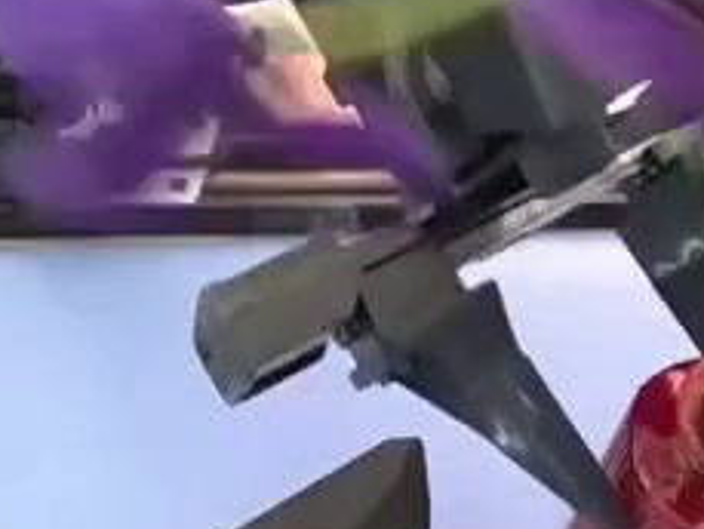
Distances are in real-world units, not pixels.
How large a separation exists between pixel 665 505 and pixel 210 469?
24.2 centimetres

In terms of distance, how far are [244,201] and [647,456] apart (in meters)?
0.341

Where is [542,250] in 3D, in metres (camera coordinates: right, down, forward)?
(0.098, -0.007, 0.506)

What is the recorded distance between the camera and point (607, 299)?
1.556 ft

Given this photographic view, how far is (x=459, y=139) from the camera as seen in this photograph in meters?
0.235

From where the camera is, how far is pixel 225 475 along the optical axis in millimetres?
419

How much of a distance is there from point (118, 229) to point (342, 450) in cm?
18.7

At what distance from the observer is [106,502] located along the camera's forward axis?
41.5cm

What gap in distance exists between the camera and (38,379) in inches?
18.47

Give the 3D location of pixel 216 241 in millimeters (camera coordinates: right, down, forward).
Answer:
(-64, -11, 532)

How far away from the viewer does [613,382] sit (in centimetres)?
43.3

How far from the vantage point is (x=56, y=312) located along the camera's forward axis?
501 millimetres

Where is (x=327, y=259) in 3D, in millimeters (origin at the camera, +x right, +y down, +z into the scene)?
(-4, -1, 213)

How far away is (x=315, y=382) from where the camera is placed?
0.452 meters

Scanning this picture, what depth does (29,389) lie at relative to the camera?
46.5cm
